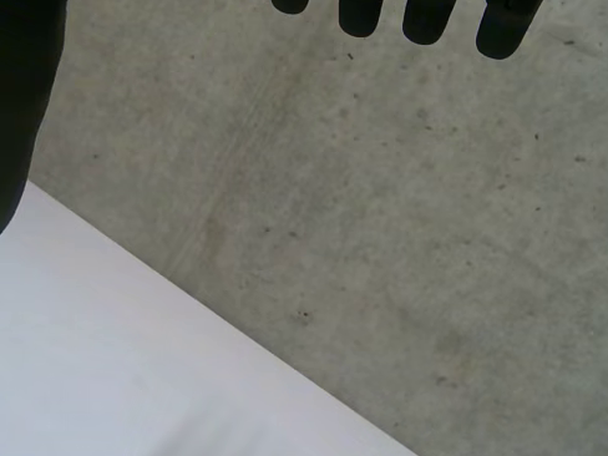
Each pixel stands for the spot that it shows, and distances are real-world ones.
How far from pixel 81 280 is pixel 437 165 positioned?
48.8 cm

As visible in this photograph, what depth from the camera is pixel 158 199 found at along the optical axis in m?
0.758

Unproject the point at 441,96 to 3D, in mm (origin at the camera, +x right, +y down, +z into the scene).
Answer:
(183, -176, 660)

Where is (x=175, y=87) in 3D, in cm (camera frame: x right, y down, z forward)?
(-19.9, -21.7, 73.8)

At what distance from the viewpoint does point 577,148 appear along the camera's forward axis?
63.2 centimetres

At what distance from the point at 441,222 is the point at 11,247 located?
55.2 cm

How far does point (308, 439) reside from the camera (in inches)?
22.64

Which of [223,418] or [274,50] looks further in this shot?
[274,50]

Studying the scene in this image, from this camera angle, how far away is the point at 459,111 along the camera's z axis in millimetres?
657

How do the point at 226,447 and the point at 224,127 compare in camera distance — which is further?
the point at 224,127

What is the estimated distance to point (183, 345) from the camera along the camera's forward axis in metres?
0.603

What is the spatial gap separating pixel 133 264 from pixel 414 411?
458 mm

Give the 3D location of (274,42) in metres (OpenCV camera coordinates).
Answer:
(-0.043, -0.269, 0.701)

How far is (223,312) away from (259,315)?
0.188ft

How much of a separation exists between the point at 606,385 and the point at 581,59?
41.0 cm

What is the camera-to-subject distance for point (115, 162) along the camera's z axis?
0.769 metres

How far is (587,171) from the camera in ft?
2.071

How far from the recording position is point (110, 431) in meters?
0.408

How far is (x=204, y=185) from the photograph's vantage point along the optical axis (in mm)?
740

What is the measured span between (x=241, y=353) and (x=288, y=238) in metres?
0.174
